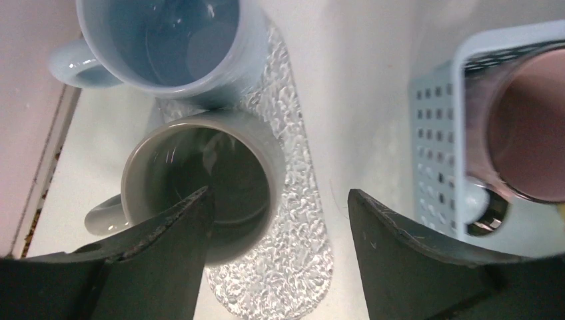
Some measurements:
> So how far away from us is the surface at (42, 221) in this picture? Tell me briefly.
It's about 0.263 metres away.
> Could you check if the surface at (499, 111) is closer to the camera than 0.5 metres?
Yes.
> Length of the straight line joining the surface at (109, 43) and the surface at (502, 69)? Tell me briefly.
About 0.230 metres.
